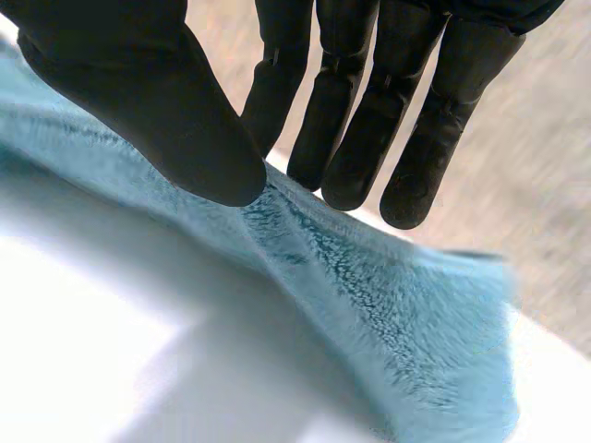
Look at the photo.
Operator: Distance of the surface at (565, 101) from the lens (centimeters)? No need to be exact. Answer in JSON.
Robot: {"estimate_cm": 50}
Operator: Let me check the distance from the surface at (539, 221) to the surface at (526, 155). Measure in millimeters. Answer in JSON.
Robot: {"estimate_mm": 101}
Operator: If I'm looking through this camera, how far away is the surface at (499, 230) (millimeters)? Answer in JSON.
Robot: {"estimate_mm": 561}
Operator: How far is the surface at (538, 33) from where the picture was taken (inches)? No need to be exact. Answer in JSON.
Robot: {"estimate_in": 20}
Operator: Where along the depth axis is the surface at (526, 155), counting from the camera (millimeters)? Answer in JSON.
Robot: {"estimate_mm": 529}
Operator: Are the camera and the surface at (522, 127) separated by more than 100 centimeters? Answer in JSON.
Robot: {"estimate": false}
